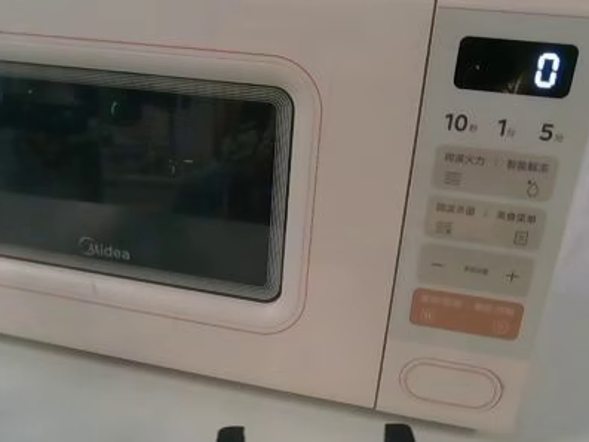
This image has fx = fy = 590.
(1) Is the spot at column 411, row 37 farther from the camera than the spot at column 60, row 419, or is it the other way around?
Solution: The spot at column 60, row 419
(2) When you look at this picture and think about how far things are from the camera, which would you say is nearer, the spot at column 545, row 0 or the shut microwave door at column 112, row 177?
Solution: The spot at column 545, row 0
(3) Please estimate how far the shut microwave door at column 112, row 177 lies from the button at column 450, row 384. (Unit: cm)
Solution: ~23.4 cm
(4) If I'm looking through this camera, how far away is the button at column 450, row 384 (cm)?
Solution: ~33.3 cm
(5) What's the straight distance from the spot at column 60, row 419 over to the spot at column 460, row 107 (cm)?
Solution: ~28.7 cm
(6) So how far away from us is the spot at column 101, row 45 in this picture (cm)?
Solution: ~31.8 cm
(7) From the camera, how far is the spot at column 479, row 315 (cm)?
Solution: ~31.6 cm
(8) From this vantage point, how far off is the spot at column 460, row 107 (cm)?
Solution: ~28.7 cm
